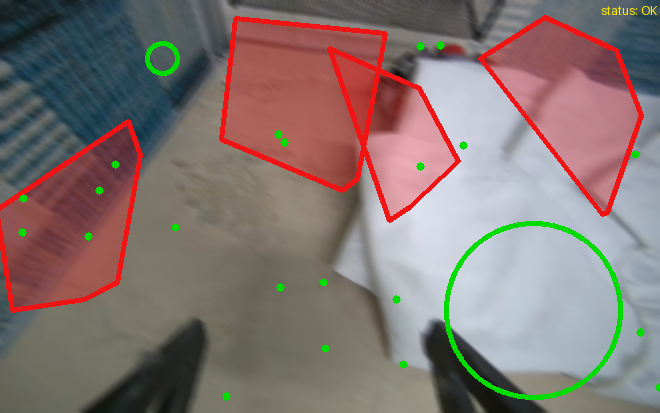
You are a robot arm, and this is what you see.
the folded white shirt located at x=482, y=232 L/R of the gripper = Right
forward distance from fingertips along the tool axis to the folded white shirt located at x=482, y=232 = 75 millimeters
